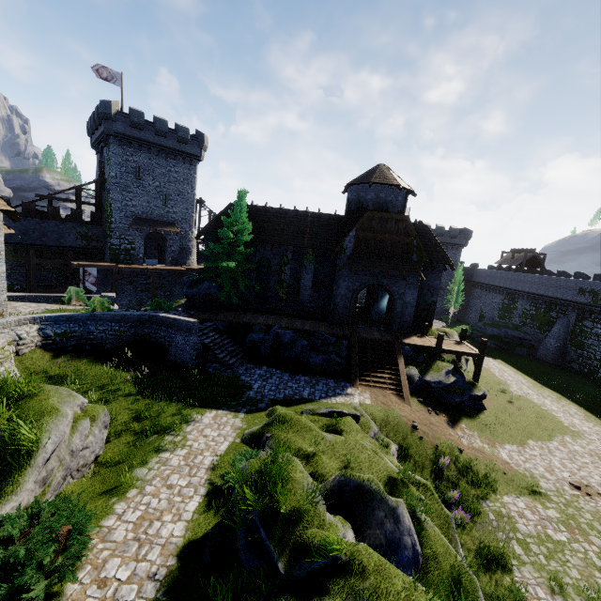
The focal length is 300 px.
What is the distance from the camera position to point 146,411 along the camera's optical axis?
13.1 metres

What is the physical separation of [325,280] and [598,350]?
3056 centimetres

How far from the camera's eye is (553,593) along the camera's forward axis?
9.51m

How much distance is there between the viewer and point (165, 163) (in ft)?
121

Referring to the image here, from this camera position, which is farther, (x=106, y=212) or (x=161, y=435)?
(x=106, y=212)

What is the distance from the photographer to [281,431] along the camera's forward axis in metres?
11.5

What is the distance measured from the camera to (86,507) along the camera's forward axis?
25.7ft

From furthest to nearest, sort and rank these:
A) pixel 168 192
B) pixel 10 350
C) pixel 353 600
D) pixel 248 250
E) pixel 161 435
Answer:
pixel 168 192, pixel 248 250, pixel 10 350, pixel 161 435, pixel 353 600

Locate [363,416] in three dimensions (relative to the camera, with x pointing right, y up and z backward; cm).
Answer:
(304, -556, -1441)

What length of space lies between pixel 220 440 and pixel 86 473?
4.15m

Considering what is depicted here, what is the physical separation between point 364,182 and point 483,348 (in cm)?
1585

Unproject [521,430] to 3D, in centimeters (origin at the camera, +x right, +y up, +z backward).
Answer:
(1412, -830, -1919)

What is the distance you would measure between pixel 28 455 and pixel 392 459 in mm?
11387

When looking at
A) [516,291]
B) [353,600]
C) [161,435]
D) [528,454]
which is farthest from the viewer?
[516,291]

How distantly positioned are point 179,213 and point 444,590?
41.4 m

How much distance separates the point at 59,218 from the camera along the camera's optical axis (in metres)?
33.5

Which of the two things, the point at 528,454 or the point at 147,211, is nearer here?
the point at 528,454

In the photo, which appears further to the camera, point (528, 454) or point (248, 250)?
point (248, 250)

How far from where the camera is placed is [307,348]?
20047 mm

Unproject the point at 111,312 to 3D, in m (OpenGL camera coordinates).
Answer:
(-11.46, -0.71, -18.20)

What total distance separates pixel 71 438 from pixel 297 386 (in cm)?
1076

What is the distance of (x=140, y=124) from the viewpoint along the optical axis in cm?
3359

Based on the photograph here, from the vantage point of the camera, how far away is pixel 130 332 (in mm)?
18250
